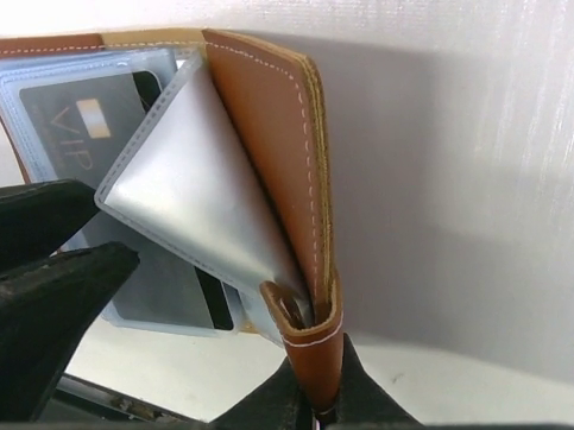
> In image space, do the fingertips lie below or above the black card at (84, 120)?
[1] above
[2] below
2
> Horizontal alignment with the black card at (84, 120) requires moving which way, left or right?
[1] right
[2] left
2
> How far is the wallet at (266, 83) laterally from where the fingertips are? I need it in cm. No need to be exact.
left by 1 cm
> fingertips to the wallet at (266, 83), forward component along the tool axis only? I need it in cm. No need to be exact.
2 cm
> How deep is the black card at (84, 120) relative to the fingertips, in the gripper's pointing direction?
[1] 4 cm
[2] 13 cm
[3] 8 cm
1
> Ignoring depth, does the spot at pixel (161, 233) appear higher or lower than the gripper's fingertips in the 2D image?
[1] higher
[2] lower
1
